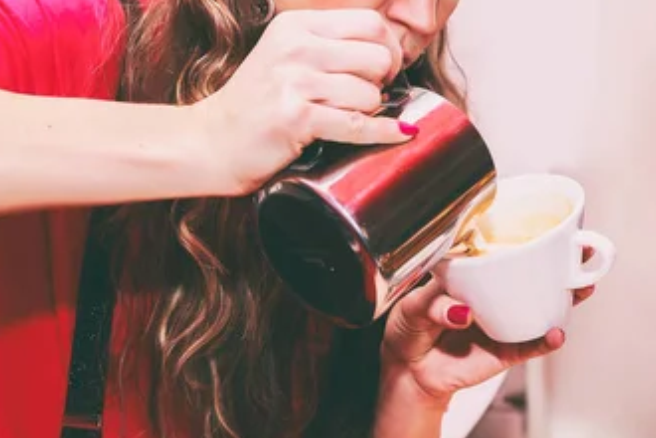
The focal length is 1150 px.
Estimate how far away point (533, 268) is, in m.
0.844
